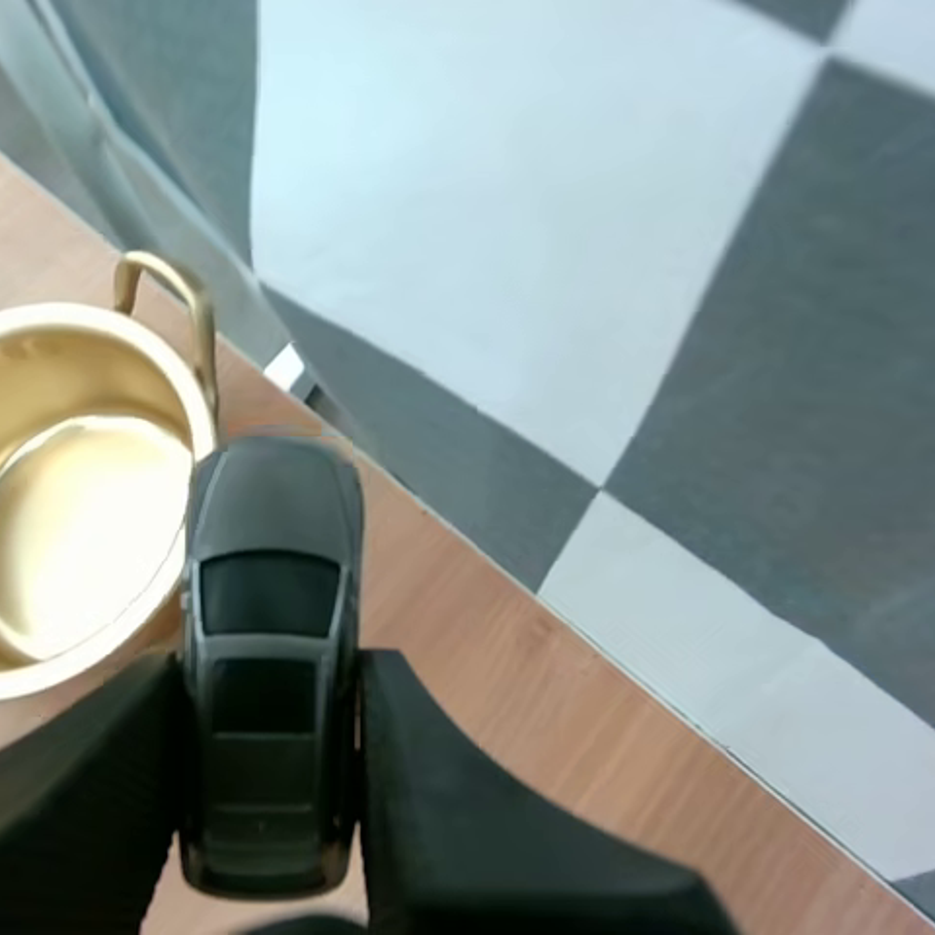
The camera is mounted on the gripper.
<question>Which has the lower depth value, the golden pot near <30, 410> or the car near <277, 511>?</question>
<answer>The car</answer>
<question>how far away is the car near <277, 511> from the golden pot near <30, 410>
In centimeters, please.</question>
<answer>25.5 centimeters</answer>
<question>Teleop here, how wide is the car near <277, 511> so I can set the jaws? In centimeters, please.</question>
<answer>2.4 centimeters</answer>
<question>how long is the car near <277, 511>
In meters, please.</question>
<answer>0.067 meters</answer>
